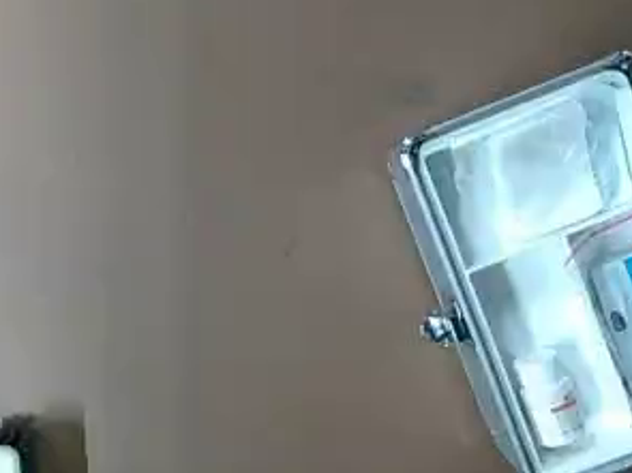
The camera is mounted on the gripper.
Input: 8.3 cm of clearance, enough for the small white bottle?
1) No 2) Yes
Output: 2
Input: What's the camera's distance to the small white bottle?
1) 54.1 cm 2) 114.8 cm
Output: 1
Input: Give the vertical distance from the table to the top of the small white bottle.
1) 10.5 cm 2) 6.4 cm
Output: 1
